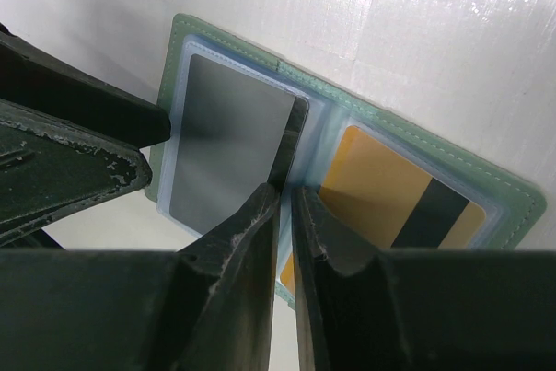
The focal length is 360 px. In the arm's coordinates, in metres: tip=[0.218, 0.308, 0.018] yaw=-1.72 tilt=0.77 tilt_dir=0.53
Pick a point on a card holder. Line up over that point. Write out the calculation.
Card holder: pixel (371, 163)
Spot straight below the gripper: (292, 188)
Error right in the image ≈ 0.033 m
Error up in the image ≈ 0.017 m
Image right, in the arm's axes = (cos(yaw), sin(yaw)) = (cos(-1.72), sin(-1.72)) = (-0.149, -0.989)
Image up, in the arm's axes = (-sin(yaw), cos(yaw)) = (0.989, -0.149)
Move = error right × image right + error up × image up = 0.033 × (-0.149, -0.989) + 0.017 × (0.989, -0.149) = (0.012, -0.035) m
Goal = tip + move = (0.218, 0.308) + (0.012, -0.035) = (0.230, 0.273) m
Distance to move = √(0.012² + (-0.035)²) = 0.037 m
Lined up to begin with (within 0.02 m)? 0.037 ≥ 0.02, so no
